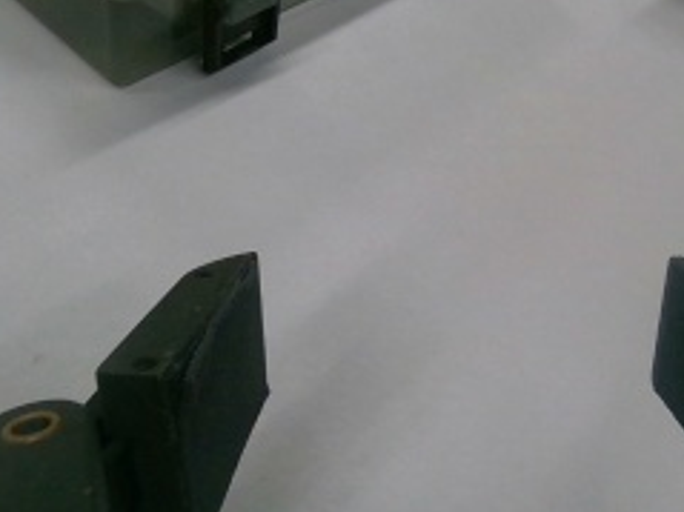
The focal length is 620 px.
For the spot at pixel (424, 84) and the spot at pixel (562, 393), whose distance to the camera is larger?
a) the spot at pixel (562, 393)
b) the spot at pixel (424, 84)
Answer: b
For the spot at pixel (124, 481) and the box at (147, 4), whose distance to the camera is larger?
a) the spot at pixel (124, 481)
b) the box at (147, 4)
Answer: b
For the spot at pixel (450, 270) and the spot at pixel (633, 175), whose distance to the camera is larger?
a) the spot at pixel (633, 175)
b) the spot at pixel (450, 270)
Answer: a
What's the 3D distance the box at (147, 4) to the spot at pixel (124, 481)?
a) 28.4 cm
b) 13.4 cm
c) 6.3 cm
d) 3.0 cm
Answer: b
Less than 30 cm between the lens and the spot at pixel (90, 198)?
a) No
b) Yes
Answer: b
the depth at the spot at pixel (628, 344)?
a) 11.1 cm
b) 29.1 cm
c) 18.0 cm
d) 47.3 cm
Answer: c
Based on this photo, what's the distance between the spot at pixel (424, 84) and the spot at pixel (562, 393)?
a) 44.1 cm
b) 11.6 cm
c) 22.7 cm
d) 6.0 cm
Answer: b
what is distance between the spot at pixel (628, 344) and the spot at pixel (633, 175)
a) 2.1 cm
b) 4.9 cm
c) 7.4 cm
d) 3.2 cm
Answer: c
